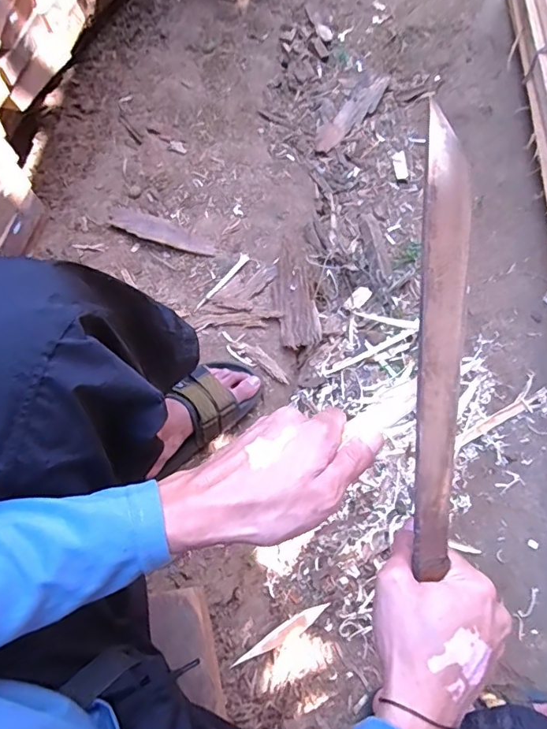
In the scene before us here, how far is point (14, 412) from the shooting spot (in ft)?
0.926

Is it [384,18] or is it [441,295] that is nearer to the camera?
[441,295]

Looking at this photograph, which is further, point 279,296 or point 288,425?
point 279,296

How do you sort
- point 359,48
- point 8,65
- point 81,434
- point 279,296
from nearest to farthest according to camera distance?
point 81,434 < point 8,65 < point 279,296 < point 359,48

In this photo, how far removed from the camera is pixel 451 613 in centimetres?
32.1

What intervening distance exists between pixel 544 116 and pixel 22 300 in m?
0.947

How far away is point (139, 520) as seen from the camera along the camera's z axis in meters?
0.292

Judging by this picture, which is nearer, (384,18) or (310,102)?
(310,102)

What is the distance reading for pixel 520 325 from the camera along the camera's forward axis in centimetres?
84.4

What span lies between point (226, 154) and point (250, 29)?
383 millimetres

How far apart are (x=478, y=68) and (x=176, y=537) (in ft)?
3.893

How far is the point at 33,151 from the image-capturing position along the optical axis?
36.16 inches

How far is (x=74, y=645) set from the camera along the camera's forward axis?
15.11 inches

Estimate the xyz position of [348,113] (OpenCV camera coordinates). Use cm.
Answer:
(16.8, -56.2, 111.5)

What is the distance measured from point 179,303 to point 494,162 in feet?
2.266

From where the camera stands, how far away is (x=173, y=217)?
922mm

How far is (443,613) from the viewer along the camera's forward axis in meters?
0.318

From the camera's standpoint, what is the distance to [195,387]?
72.3 cm

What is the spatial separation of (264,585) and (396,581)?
0.466 meters

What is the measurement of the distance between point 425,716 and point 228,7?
1370 millimetres

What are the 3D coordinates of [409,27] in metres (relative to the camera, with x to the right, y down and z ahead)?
(0.327, -0.810, 1.204)

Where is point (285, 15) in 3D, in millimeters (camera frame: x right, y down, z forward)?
(29, -831, 1193)

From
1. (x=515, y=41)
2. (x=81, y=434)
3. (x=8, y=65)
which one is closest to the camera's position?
(x=81, y=434)
